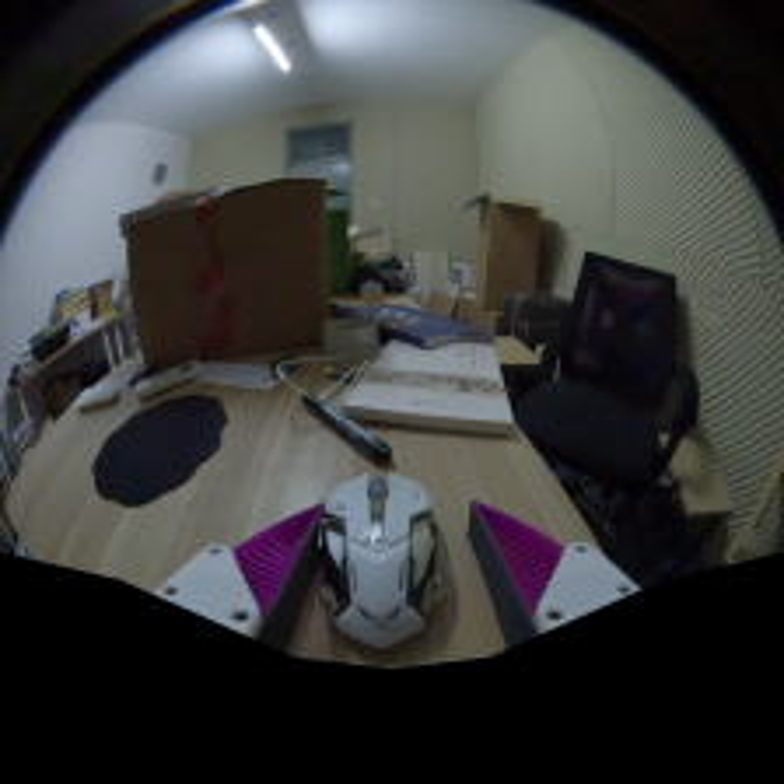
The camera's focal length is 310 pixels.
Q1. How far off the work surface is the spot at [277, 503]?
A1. It's 0 millimetres up.

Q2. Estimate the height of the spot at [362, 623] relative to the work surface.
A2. It's 50 millimetres up.

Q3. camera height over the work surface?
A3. It's 174 millimetres up.

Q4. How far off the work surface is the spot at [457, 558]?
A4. Its height is 0 millimetres.

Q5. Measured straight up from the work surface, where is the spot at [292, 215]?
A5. Its height is 241 millimetres.

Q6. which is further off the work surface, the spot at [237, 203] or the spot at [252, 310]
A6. The spot at [237, 203] is higher.

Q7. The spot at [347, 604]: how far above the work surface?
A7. Its height is 56 millimetres.

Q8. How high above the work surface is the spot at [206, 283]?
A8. Its height is 147 millimetres.

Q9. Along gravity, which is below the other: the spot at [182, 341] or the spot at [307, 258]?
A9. The spot at [182, 341] is lower.

